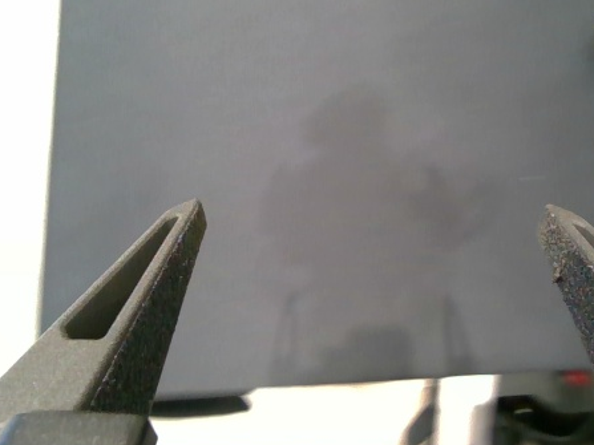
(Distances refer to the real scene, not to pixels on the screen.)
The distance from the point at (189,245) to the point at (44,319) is 27 centimetres.
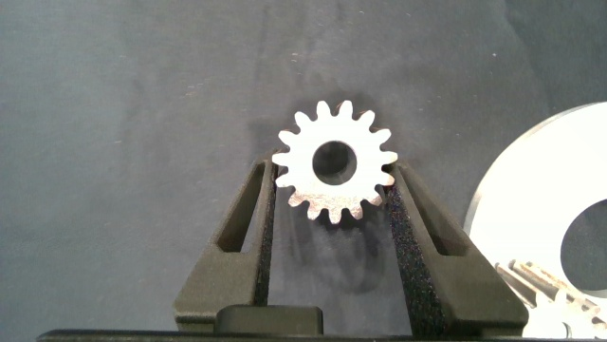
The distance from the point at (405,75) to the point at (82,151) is 16 centimetres.
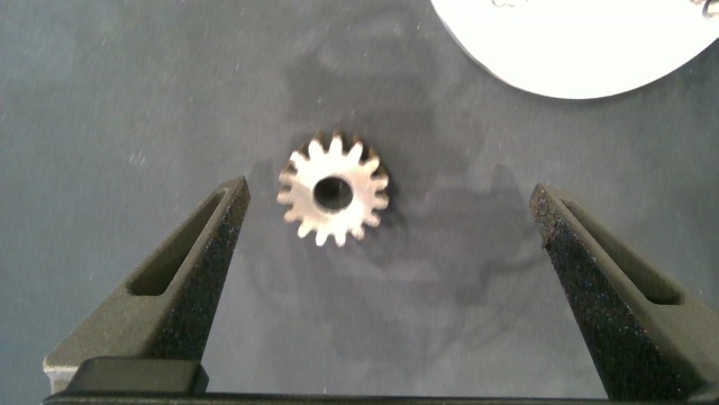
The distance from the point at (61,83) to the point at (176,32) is 5 centimetres.
